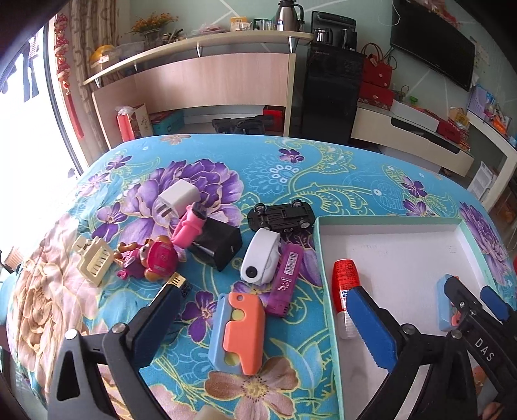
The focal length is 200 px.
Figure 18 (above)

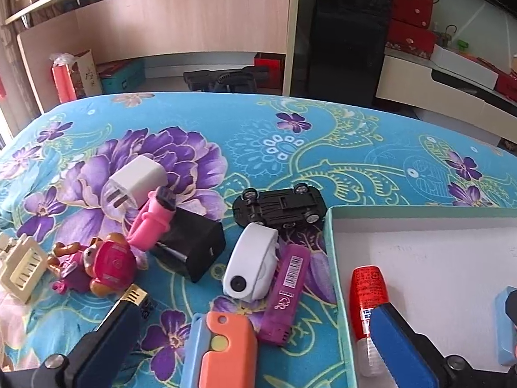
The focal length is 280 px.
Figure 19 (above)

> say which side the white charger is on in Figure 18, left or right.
left
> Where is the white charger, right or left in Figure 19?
left
